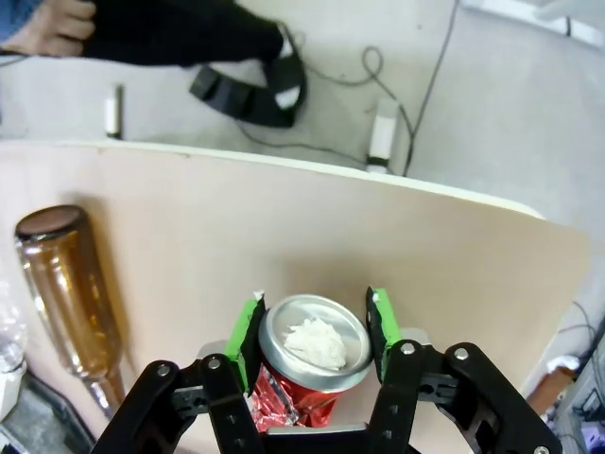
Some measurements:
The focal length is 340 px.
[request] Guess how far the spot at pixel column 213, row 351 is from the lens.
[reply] Approximately 4.7 inches.
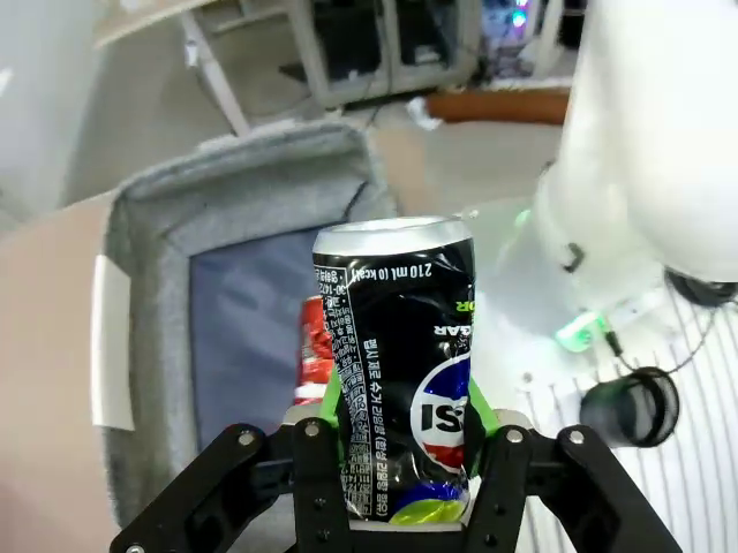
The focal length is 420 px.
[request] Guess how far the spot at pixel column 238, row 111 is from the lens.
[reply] Approximately 53.7 inches.
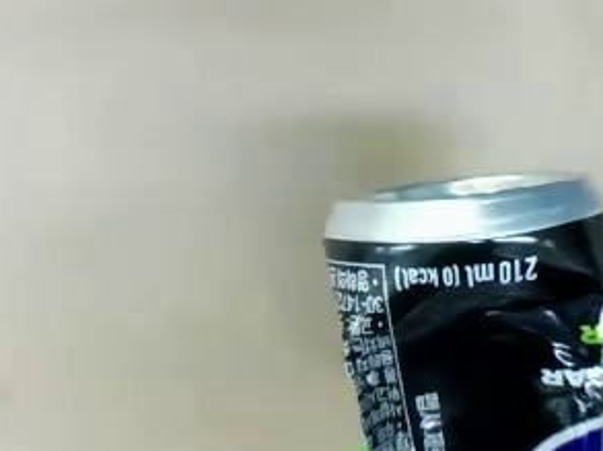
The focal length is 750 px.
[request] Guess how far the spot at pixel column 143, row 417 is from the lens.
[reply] Approximately 8.8 inches.
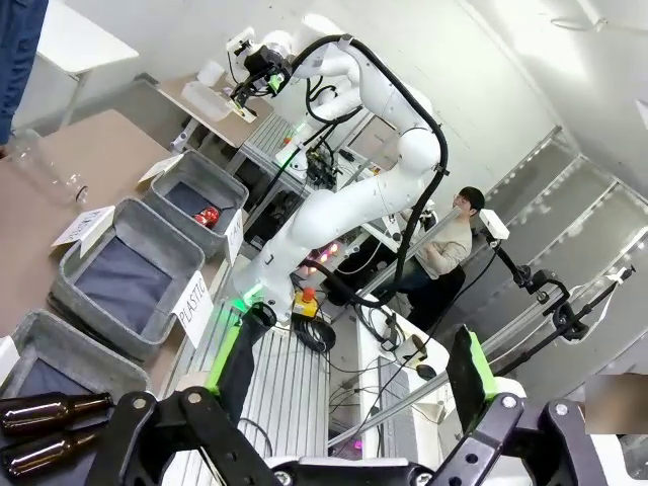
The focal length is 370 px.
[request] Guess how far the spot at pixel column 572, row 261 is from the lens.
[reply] Approximately 104.4 inches.
